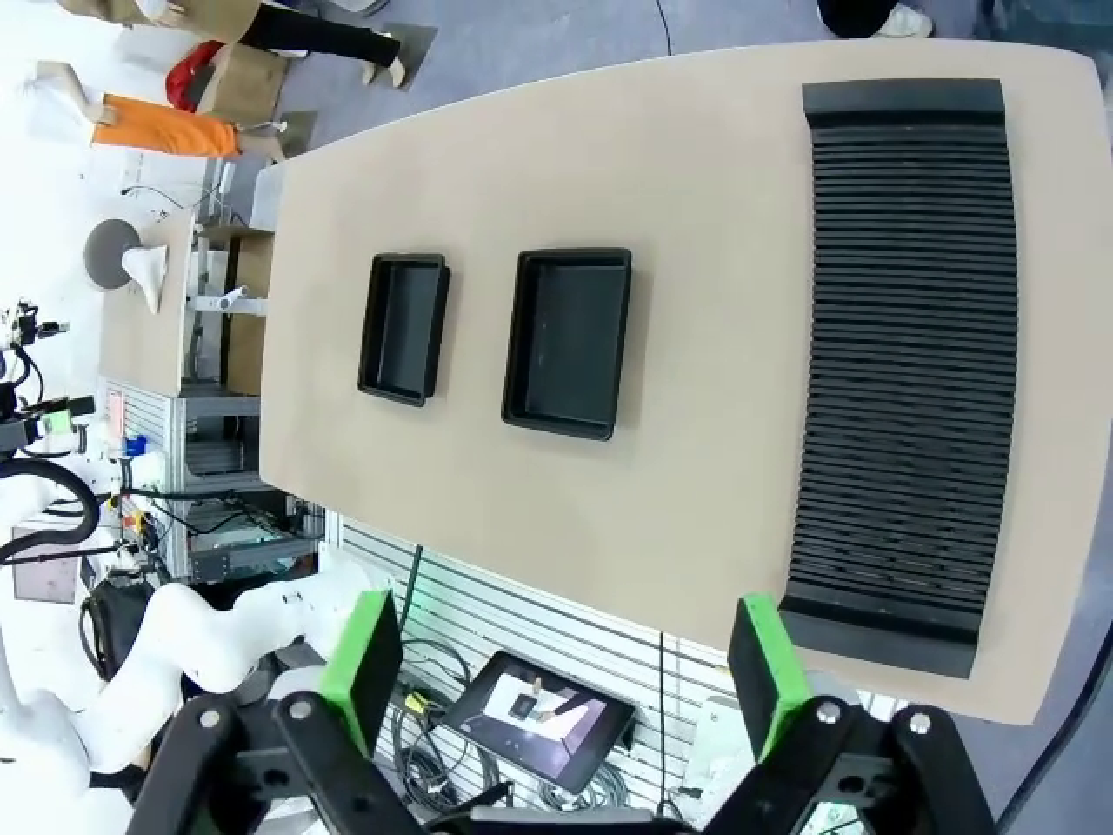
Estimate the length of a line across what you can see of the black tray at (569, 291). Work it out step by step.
Real size: about 19.0 cm
Edge pixels: (557, 431), (576, 250)
Size in the image = sqrt((576 - 557)^2 + (431 - 250)^2) = 182 px
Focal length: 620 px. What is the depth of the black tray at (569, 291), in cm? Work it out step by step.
Depth = focal length * real size / size in the image = 620 * 19.0 / 182 = 64.7 cm
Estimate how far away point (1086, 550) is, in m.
0.37
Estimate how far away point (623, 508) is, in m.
0.63
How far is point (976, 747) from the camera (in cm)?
110.7
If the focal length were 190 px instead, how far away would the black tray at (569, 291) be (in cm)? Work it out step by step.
Depth = focal length * real size / size in the image = 190 * 19.0 / 182 = 19.8 cm
